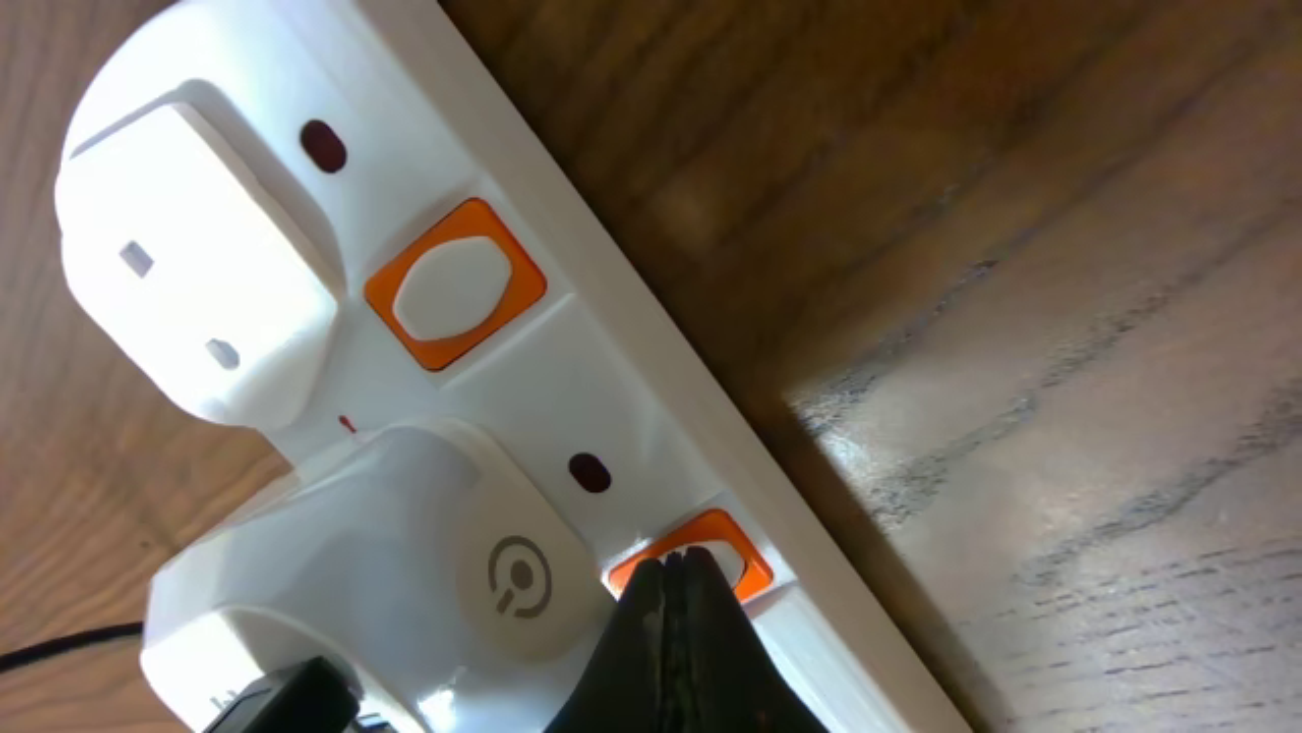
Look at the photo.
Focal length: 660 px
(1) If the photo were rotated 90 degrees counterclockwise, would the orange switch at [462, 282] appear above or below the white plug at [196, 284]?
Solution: above
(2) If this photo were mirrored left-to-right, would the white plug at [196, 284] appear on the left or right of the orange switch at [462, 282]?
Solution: right
